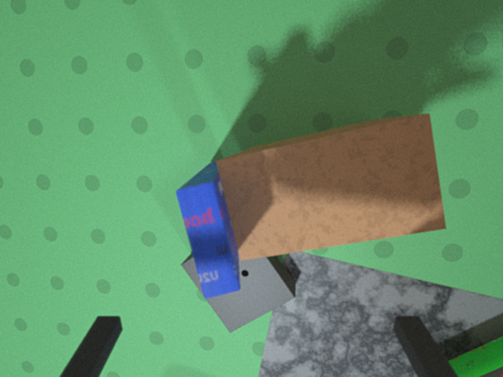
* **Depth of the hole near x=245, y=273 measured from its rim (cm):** 1.1
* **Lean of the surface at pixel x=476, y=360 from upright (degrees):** 3
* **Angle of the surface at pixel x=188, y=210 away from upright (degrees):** 77
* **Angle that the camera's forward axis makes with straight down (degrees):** 14
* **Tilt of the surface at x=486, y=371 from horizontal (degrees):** 63
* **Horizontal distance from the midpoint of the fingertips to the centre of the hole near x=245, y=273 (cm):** 5.4
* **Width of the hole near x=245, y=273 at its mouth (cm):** 0.7
